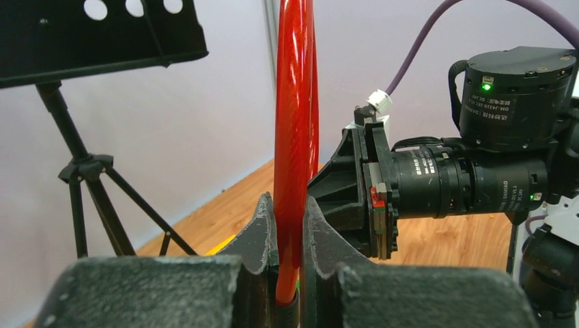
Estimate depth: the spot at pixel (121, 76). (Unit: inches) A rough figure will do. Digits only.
24
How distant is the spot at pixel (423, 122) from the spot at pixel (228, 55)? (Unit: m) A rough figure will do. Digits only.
0.56
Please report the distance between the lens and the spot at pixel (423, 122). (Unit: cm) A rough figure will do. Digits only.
77
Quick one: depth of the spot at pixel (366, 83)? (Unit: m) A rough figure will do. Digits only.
0.82
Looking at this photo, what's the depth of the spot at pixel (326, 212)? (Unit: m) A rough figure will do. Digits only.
0.21
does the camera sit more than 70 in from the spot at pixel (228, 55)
no
